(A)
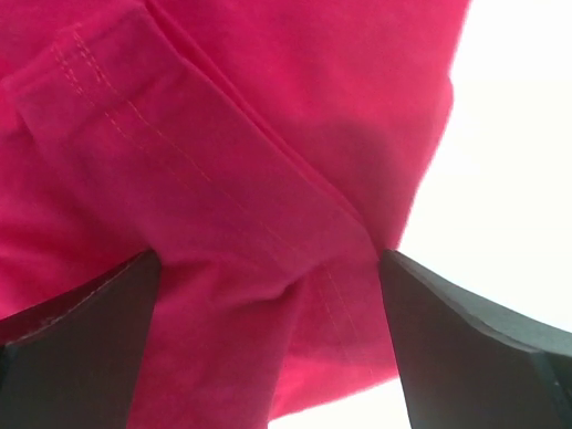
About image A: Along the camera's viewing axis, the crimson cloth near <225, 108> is 13 centimeters out.
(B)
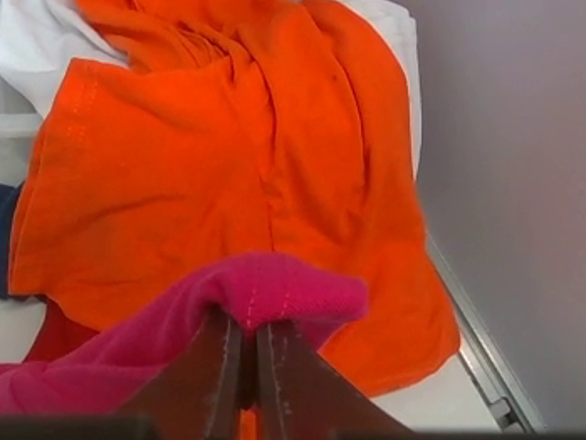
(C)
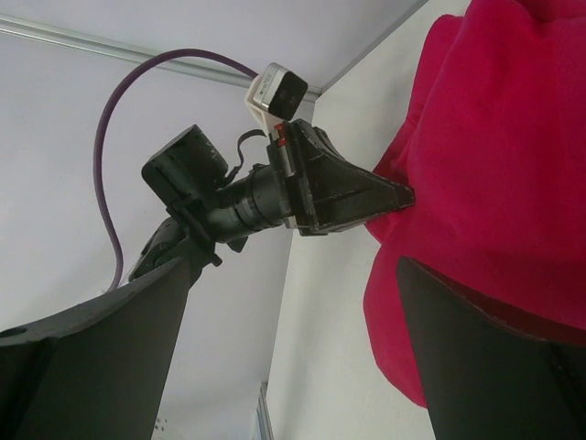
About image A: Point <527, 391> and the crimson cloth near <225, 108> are 10 centimeters apart.
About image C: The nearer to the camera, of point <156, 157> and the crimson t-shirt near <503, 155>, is the crimson t-shirt near <503, 155>.
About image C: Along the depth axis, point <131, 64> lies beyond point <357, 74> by 21 centimeters.
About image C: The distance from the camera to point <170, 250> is 35 centimeters.
